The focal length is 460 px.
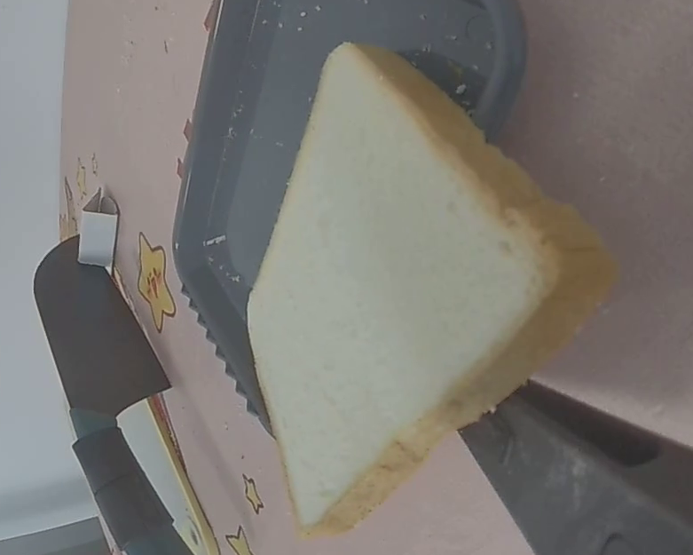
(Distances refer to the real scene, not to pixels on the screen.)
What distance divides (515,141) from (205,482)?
24.9 cm

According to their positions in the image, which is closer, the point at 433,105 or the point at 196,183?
the point at 433,105

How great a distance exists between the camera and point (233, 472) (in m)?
0.228

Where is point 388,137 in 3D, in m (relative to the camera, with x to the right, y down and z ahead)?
(0.008, -0.025, 0.082)

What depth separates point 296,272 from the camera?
11.6 cm

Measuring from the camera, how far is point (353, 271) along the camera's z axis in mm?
96

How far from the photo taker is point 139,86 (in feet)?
0.714

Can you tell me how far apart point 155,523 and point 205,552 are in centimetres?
9.3

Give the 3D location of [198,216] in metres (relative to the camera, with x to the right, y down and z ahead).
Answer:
(-0.060, -0.024, 0.182)

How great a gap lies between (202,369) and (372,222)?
0.166m

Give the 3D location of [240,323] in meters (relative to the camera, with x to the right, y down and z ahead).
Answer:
(-0.040, 0.019, 0.181)

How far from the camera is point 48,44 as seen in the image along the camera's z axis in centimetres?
34.5

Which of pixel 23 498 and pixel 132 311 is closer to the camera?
pixel 132 311

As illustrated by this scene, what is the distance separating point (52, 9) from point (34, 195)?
0.242 meters

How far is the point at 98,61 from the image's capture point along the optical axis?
26.1 centimetres

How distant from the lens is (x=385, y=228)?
0.283ft

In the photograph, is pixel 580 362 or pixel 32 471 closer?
pixel 580 362

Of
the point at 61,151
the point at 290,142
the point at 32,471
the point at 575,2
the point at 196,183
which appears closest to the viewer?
the point at 575,2

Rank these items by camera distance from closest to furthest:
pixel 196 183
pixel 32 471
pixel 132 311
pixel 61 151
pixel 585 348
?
pixel 585 348 < pixel 196 183 < pixel 132 311 < pixel 61 151 < pixel 32 471

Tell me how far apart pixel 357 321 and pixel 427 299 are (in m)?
0.022

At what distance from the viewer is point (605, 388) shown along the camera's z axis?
95 mm

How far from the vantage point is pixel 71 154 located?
35.3cm

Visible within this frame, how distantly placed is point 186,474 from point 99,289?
13.7 centimetres
